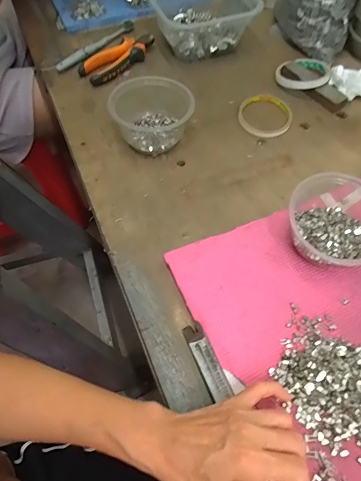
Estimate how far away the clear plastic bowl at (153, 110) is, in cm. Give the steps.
Edges: (106, 105), (195, 105)
Real size across the view ≈ 12.6 cm
Apparent size = 195 − 106 = 89 px
Focal length ≈ 360 px
Depth = focal length × real size ÷ apparent size = 360 × 12.6 ÷ 89 = 51.0 cm
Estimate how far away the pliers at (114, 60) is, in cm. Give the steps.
Edges: (81, 77), (152, 34)
Real size across the view ≈ 14.4 cm
Apparent size = √((152 − 81)² + (77 − 34)²) = 83 px
Depth = focal length × real size ÷ apparent size = 360 × 14.4 ÷ 83 = 62.5 cm
